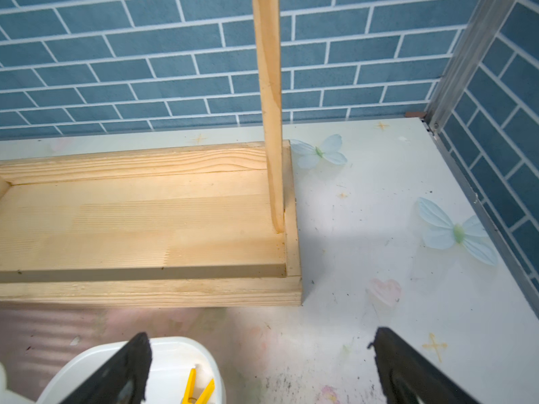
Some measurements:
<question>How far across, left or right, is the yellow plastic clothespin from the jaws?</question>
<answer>left: 0.052 meters</answer>
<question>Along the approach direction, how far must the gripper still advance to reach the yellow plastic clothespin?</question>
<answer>0.068 meters</answer>
